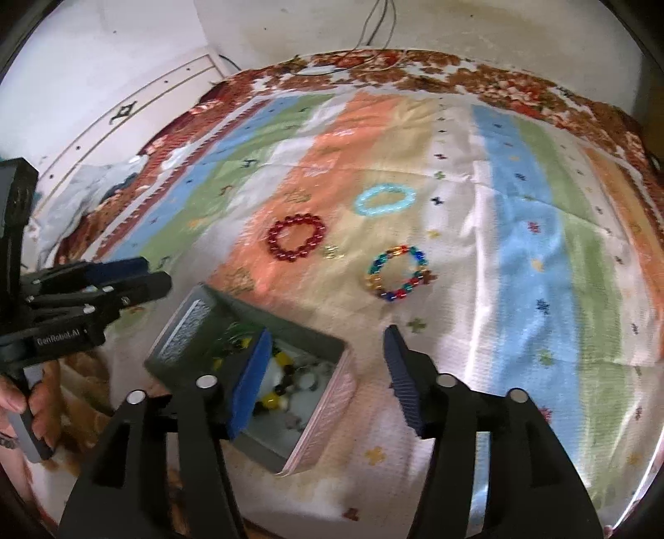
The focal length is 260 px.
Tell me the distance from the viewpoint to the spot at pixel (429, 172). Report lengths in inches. 13.1 in
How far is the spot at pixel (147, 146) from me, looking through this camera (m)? 0.668 m
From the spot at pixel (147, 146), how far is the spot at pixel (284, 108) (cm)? 54.1 cm
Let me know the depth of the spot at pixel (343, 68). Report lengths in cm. 73.3 cm
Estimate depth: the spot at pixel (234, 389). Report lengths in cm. 7.3 cm
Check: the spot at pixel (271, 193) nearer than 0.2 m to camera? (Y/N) N
